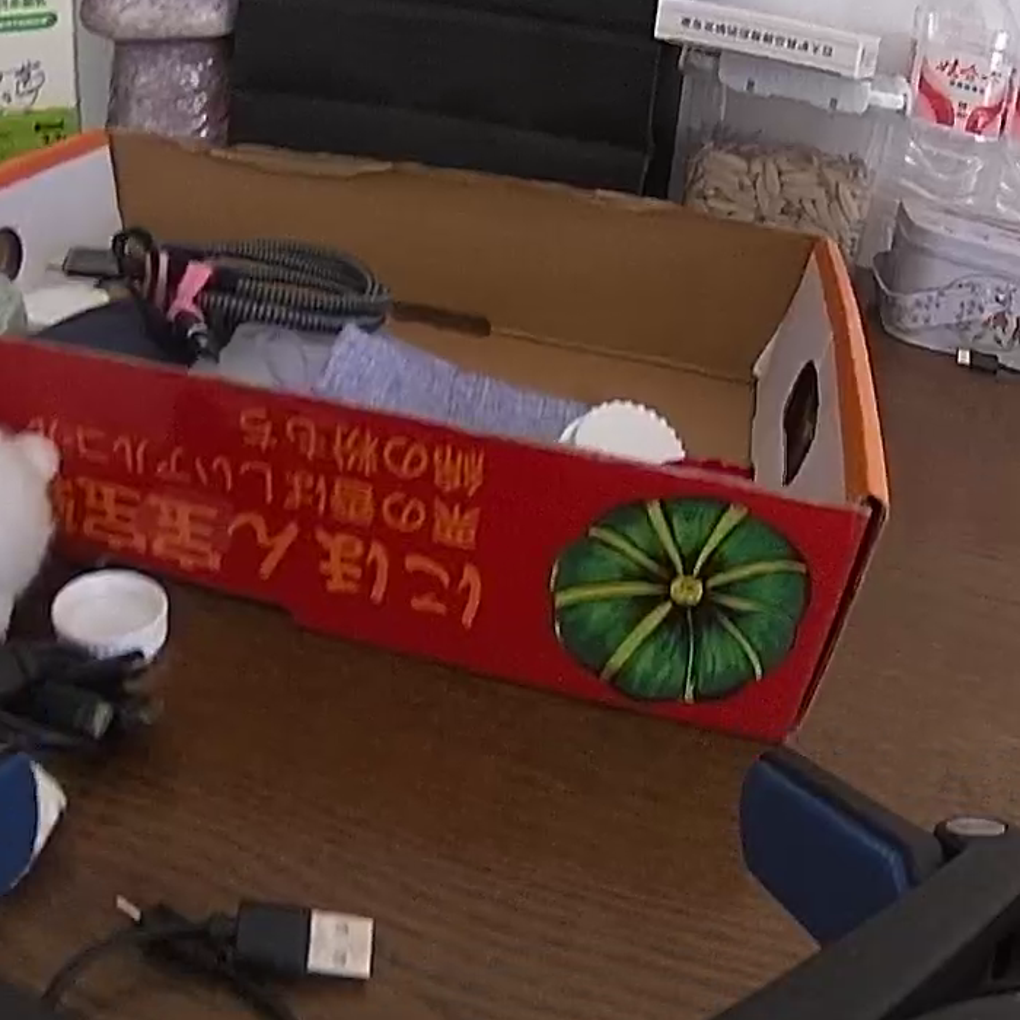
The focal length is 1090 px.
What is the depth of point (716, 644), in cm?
24.6
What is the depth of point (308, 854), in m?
0.221
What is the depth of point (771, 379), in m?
0.400
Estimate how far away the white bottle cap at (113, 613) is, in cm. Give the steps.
True size ≈ 3.1 cm
Edges: (51, 610), (168, 617)
Size in pixels = √((168 - 51)² + (617 - 610)²) = 117 px
Depth = focal length × true size / size in pixels = 1090 × 3.1 / 117 = 28.9 cm
